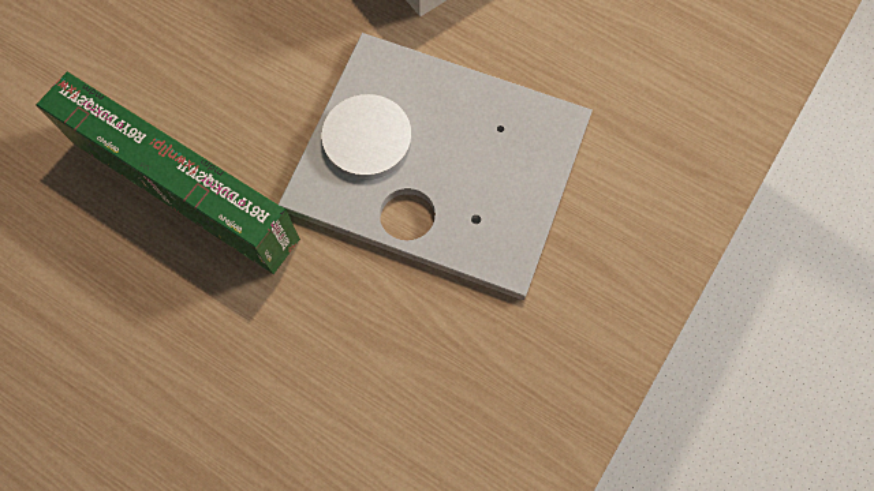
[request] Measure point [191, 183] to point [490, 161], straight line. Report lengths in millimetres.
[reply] 161
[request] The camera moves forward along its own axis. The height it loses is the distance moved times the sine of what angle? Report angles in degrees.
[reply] 71
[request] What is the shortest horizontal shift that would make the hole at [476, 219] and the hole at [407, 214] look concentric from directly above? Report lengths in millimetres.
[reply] 38
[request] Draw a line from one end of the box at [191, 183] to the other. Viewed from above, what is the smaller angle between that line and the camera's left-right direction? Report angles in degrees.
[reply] 33
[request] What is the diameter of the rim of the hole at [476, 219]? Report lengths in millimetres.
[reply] 6
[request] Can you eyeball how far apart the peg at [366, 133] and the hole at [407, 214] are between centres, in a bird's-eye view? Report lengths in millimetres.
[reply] 51
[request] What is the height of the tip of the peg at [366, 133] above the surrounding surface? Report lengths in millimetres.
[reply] 7
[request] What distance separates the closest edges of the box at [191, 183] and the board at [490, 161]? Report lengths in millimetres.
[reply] 8
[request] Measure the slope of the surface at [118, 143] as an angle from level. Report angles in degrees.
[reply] 0
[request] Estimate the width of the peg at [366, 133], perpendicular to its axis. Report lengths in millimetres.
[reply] 50
